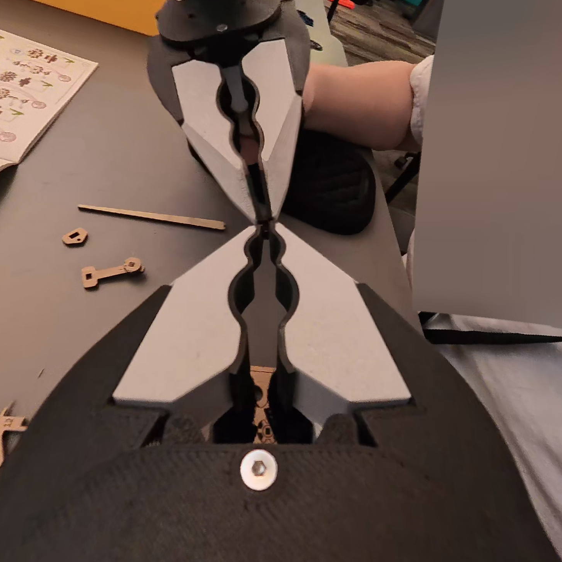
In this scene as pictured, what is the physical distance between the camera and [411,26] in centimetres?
330.5

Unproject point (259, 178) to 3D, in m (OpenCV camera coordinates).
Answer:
(-0.020, -0.093, 0.269)

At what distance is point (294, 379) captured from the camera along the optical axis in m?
0.07

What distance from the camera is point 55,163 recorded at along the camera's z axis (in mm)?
219

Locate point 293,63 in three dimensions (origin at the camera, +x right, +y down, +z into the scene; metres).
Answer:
(0.006, -0.113, 0.151)

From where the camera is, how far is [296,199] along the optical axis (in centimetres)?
27.2

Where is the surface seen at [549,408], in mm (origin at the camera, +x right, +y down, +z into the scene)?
(160, 75, 200)

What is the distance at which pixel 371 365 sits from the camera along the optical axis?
2.91 inches

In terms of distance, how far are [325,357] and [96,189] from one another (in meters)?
0.23

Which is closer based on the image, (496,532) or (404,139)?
(496,532)

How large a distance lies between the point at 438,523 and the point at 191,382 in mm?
48

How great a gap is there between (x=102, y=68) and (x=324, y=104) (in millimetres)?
228

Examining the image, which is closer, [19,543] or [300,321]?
[19,543]

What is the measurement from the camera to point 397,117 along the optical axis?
34.8cm

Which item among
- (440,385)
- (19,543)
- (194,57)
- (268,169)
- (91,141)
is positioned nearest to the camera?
(19,543)

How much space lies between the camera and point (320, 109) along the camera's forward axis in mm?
315

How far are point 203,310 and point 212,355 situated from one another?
0.052ft

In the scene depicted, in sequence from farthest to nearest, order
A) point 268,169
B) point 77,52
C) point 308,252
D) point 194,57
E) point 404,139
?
point 404,139 → point 77,52 → point 194,57 → point 268,169 → point 308,252

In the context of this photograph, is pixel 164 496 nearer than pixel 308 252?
Yes

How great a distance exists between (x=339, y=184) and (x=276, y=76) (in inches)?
6.34

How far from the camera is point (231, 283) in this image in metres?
0.10

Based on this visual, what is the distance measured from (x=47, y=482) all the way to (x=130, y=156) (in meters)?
0.25

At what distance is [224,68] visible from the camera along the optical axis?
177 mm
